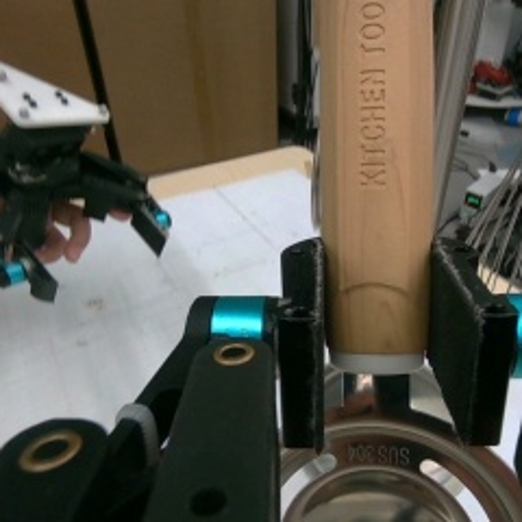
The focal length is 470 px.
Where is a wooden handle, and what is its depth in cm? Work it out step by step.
Pixel: (375, 31)
Edge pixels: (323, 185), (431, 183)
Apparent size = sqrt((431 - 323)^2 + (185 - 183)^2) = 108 px
Physical size: about 2.1 cm
Depth = focal length * physical size / apparent size = 470 * 2.1 / 108 = 9.1 cm
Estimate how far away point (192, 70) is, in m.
1.96
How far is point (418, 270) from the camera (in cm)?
9.1
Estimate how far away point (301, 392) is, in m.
0.07
